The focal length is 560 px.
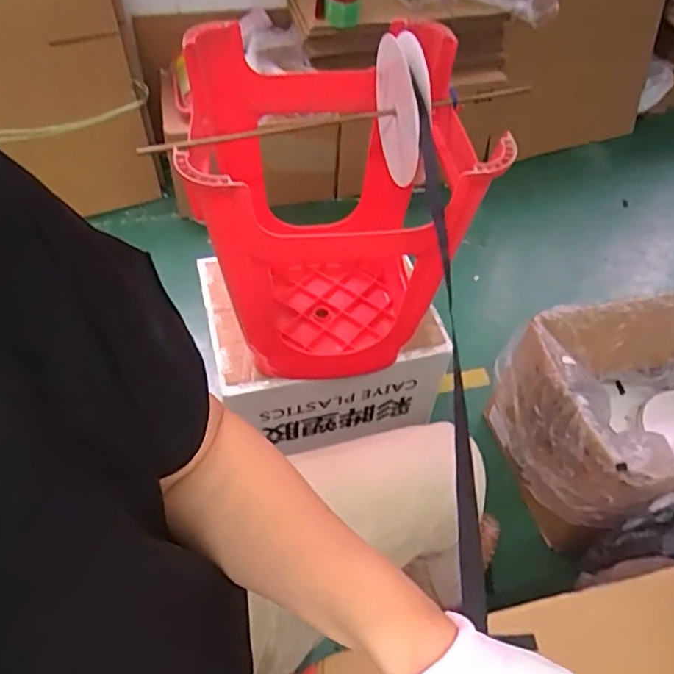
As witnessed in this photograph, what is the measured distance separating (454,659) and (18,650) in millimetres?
201

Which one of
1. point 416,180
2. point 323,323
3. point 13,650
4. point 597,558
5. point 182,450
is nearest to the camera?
point 13,650

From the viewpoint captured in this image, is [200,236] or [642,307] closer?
[642,307]

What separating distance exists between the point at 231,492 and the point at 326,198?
150.8 centimetres

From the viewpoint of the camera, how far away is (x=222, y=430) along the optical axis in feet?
1.176

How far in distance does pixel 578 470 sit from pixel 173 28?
138.3 centimetres

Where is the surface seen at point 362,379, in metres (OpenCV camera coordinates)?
(0.045, 0.076, 1.005)

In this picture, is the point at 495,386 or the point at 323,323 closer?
the point at 323,323

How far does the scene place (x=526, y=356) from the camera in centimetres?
102.6

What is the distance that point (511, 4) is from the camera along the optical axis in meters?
1.419

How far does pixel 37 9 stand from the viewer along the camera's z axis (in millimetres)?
1280

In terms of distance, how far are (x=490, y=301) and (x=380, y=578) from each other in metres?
1.310

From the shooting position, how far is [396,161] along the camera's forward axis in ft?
2.683

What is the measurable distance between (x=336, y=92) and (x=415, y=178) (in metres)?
0.178

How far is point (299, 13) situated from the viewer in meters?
1.458

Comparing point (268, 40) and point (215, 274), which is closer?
point (215, 274)

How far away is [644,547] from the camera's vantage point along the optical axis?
66.4 cm

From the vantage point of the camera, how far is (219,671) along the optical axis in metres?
0.344

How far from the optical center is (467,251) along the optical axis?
5.219ft

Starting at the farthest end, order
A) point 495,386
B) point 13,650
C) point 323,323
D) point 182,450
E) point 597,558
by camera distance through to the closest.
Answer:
point 495,386 > point 323,323 > point 597,558 > point 182,450 > point 13,650

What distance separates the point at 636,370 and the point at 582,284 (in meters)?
0.467

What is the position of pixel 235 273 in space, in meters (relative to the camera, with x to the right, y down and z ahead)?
(-0.127, -0.080, 0.697)

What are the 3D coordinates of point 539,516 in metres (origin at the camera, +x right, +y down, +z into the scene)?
(0.398, 0.352, 1.118)
